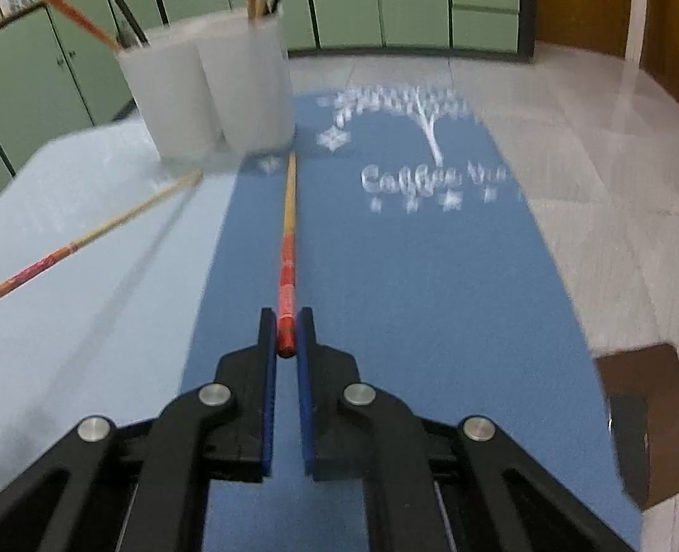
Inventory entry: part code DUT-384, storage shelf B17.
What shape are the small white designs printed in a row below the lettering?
Stars

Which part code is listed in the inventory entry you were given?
DUT-384

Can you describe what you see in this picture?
A black gripper is at a thin painted stick over a blue surface with a white tree design, with another stick to the left, white cups holding more sticks behind, and green cabinets in the background.

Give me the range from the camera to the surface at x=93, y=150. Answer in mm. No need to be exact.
384

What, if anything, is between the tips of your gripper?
A thin red and yellowish stick

